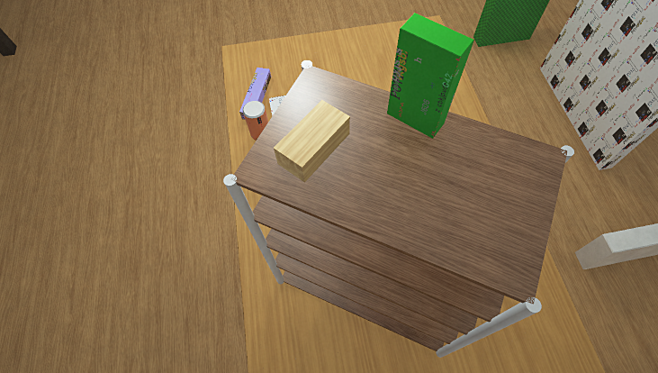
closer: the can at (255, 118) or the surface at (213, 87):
the can at (255, 118)
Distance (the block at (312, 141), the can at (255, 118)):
0.7 meters
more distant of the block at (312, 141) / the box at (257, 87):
the box
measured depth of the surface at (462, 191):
0.6 meters
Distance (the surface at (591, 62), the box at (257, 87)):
1.7 meters
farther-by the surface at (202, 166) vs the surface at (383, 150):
1.5 meters
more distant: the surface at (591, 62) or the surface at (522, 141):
the surface at (591, 62)
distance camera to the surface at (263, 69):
1.4 meters
